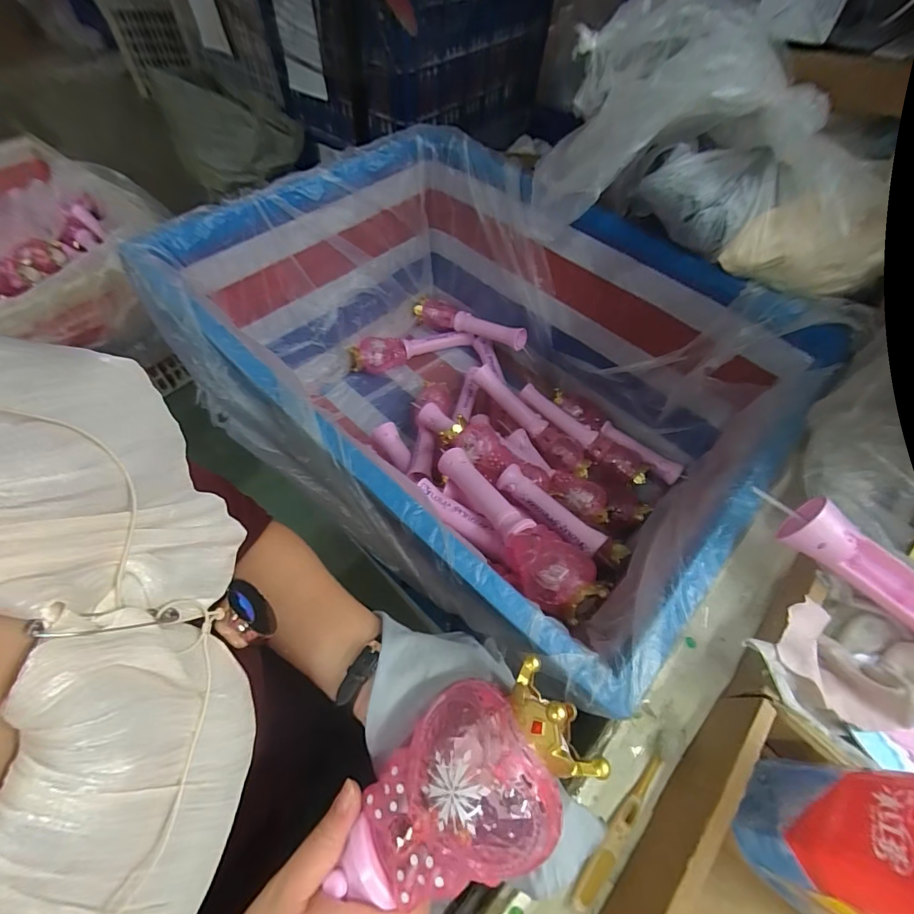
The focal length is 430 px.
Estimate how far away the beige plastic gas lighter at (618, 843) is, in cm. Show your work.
Edges: (659, 757), (579, 911)
True size ≈ 12.5 cm
Size in the image = √((659 − 579)² + (911 − 757)²) = 174 px
Depth = focal length × true size ÷ size in the image = 430 × 12.5 ÷ 174 = 30.9 cm
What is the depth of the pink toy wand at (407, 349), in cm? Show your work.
Edges: (349, 351), (472, 344)
True size ≈ 30.0 cm
Size in the image = √((472 − 349)² + (351 − 344)²) = 123 px
Depth = focal length × true size ÷ size in the image = 430 × 30.0 ÷ 123 = 104.9 cm
